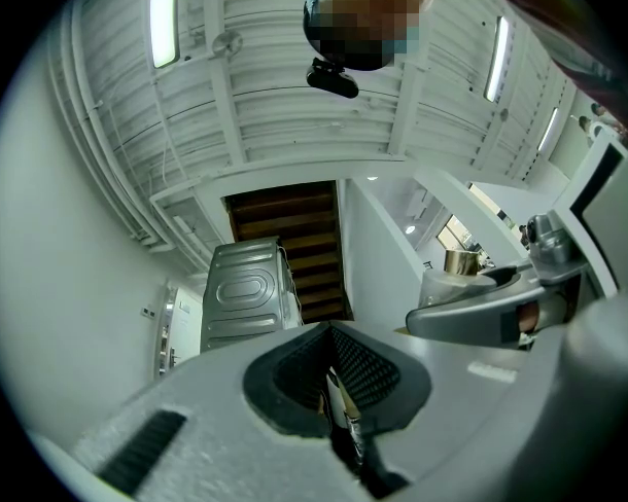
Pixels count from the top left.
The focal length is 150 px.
Q: From where the camera stands, is point 389,285 or point 308,193 closer?
A: point 389,285
Q: Distance of point 252,157 from the lens (meters)? Round it. Digits only.
A: 1.3
Q: From the camera's point of view, is point 289,258 or point 325,103 farther away?
A: point 289,258
Q: Give an estimate of the distance between point 289,258 and point 373,220. Report lengths in meters. Round it. Digits only.
A: 1.2
Q: How far is it from point 308,193 over to point 325,103 (meters)? Round it. Digits only.
A: 0.9
Q: Along the viewing direction, how far away is point 358,140 (meters)? Round it. Digits only.
A: 1.4
